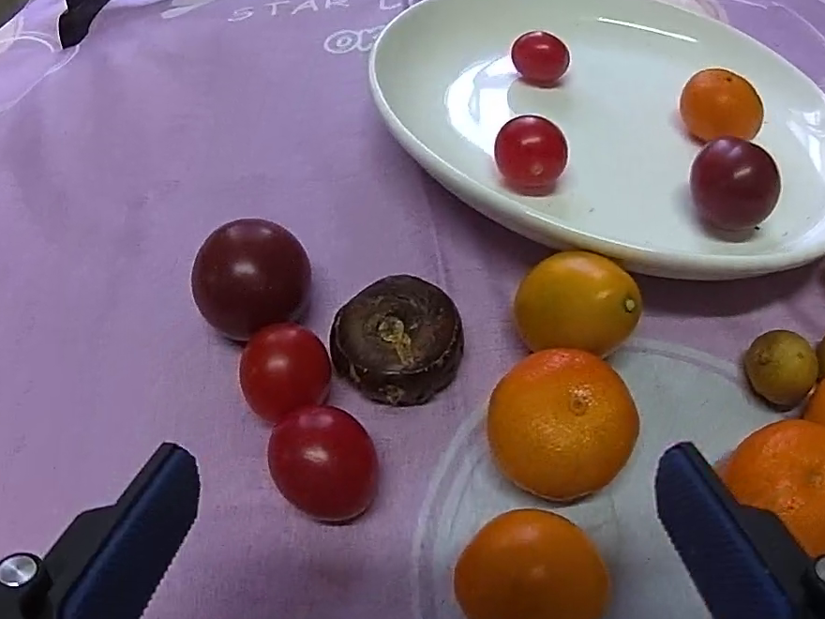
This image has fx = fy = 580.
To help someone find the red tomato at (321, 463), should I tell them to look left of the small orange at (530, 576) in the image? yes
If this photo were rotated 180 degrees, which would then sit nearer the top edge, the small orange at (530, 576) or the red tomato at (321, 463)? the small orange
